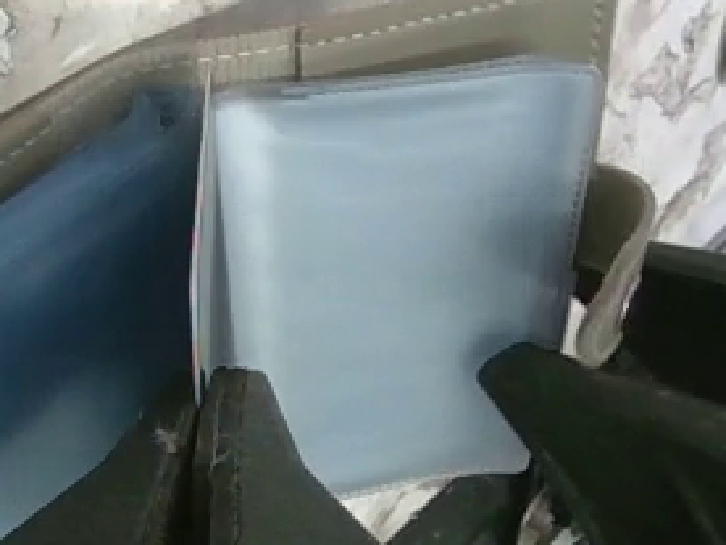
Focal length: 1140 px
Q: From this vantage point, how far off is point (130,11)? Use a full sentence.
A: The camera sees point (130,11) at a depth of 16.3 cm.
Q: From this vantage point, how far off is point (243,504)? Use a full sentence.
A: The camera sees point (243,504) at a depth of 9.6 cm.
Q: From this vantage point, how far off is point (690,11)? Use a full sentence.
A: The camera sees point (690,11) at a depth of 39.0 cm.
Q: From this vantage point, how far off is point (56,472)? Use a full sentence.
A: The camera sees point (56,472) at a depth of 15.6 cm.
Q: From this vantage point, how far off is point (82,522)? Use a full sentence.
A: The camera sees point (82,522) at a depth of 9.0 cm.
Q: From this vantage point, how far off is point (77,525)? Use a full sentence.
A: The camera sees point (77,525) at a depth of 9.0 cm.
